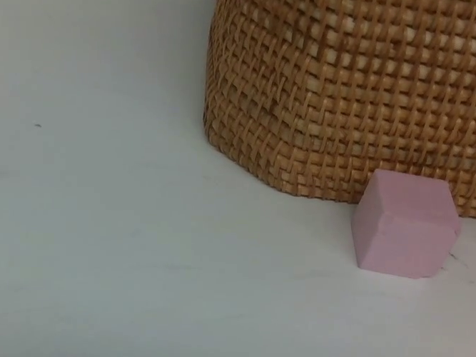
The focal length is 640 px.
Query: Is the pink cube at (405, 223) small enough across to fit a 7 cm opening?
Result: yes
